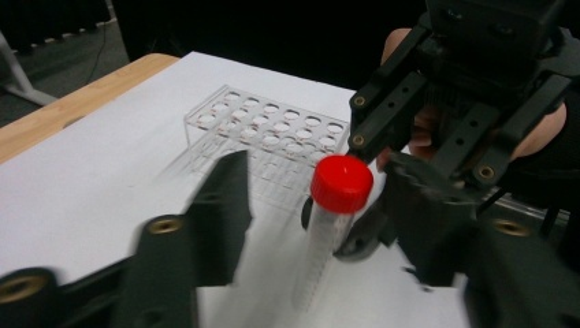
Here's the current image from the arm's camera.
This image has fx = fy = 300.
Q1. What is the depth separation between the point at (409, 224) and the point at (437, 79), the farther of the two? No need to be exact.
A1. roughly 7 cm

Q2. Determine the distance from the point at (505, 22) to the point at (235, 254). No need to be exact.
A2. roughly 14 cm

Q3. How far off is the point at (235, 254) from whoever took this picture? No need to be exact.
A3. roughly 9 cm

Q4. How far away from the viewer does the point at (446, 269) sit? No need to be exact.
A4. roughly 7 cm

